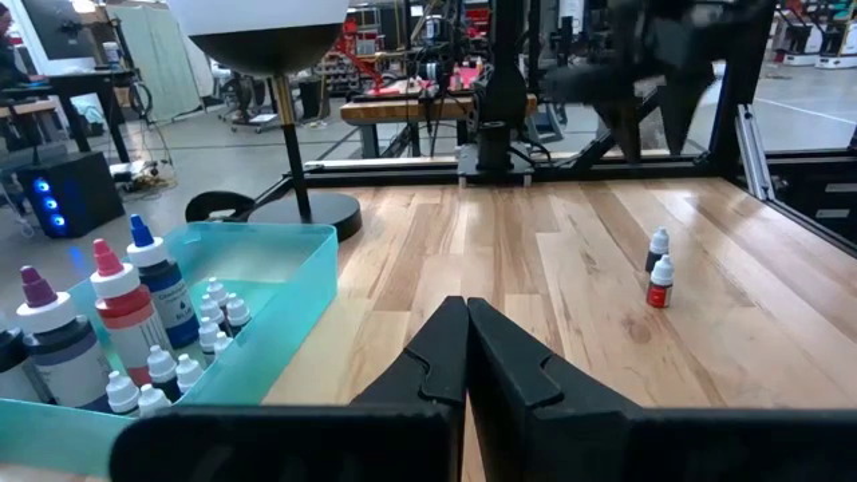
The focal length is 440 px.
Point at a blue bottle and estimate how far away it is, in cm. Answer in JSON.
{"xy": [162, 280], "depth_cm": 36.0}
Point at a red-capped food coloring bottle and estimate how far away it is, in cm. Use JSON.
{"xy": [123, 303], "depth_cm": 31.5}
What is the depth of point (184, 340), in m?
0.380
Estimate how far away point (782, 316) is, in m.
0.370
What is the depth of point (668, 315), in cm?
38.1
